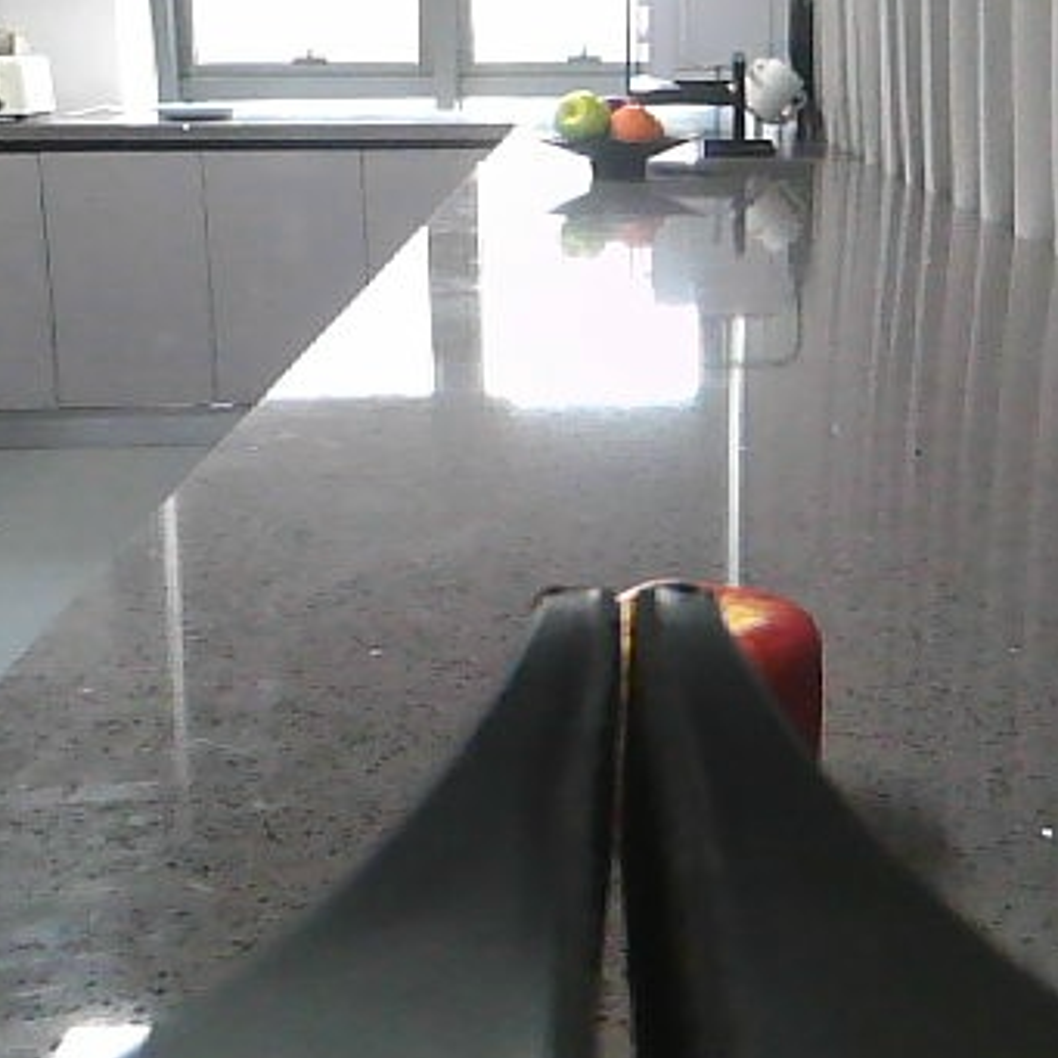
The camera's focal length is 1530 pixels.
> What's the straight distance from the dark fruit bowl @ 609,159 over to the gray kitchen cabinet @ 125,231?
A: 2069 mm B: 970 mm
A
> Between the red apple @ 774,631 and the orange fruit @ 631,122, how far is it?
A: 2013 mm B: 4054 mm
A
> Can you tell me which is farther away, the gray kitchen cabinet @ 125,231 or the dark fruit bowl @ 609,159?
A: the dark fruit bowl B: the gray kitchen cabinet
B
